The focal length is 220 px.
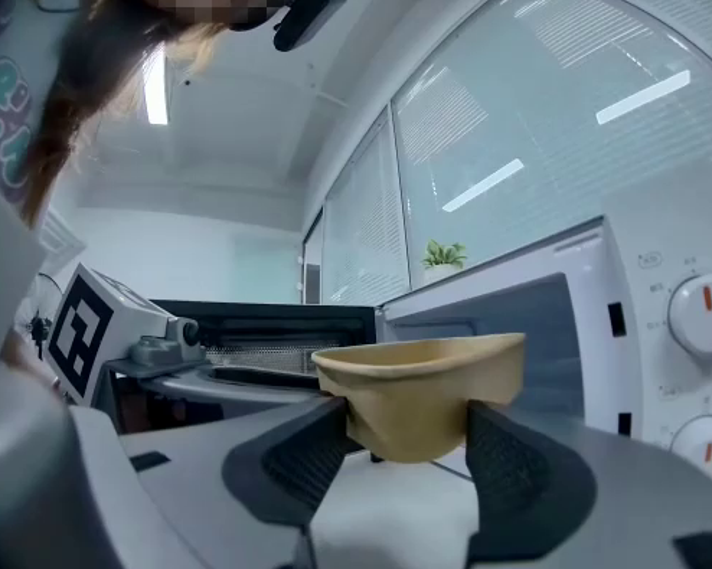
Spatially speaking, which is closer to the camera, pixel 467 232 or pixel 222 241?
pixel 467 232

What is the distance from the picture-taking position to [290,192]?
2.979 m

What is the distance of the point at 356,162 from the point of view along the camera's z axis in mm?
1435

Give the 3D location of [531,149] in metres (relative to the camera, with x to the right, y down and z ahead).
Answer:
(0.409, -0.346, 0.377)

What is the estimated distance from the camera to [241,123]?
216.0cm

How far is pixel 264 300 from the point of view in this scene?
243.0cm

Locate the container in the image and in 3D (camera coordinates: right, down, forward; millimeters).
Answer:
[425, 393], at (27, 45, 79)

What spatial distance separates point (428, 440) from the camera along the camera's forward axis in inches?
3.12

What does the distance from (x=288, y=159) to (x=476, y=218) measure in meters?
2.841

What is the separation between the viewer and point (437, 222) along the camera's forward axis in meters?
0.670

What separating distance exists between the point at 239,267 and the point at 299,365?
2.453 m

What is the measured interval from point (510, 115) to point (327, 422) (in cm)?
76.5

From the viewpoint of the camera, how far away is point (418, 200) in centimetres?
77.3

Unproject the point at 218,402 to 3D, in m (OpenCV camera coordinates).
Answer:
(-0.068, 0.055, 0.092)

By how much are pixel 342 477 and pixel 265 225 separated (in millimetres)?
2869

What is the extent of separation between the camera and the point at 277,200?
285.3 cm

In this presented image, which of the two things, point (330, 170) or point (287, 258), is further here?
point (287, 258)

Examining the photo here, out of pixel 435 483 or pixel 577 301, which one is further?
pixel 435 483
